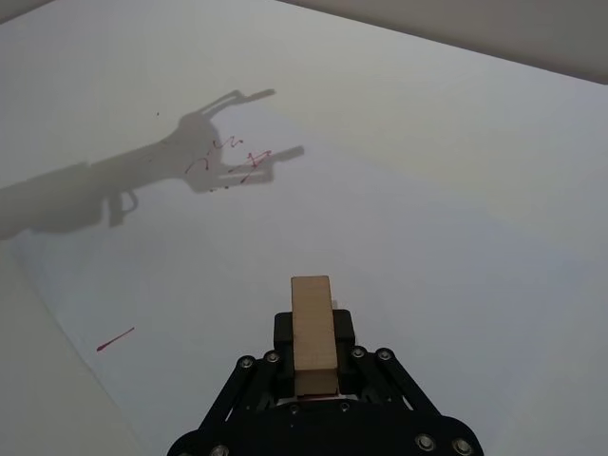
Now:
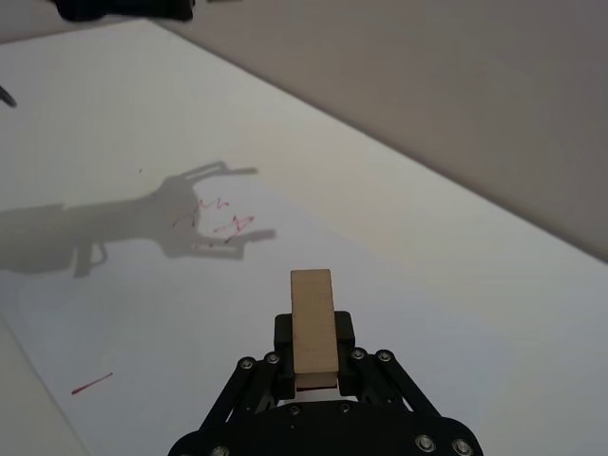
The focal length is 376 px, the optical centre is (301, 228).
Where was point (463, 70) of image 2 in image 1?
out of view
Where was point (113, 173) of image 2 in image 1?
[129, 123]
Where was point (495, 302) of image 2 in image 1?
[567, 181]
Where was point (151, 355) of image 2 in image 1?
[195, 288]
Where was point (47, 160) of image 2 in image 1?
[64, 123]
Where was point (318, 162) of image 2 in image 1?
[340, 71]
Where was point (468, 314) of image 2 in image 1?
[536, 199]
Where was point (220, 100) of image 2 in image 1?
[225, 29]
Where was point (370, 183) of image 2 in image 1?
[402, 81]
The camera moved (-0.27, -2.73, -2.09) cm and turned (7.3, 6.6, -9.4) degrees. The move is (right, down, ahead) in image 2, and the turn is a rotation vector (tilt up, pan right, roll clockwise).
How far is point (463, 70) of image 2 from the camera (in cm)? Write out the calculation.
In image 1: out of view, so can't triangulate
Estimated depth ≈ 30.7 cm
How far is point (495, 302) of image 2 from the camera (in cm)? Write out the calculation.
In image 1: (567, 181)
Lens distortion: small
Corrected for the turn = (567, 181) rotated by (-7.3, -6.6, 9.4) degrees = (507, 268)
Disparity in y = 268 - 302 = -34 px
Pixels from centre = 268 - 228 = 40 px
Depth = (focal length · move down - pixels from centre · move ahead) / disparity = (376 · (-2.73) - 40 · (-2.09)) / (-34) = (-1026.48 - (-83.6)) / (-34) = -942.88 / (-34) = 27.7 cm
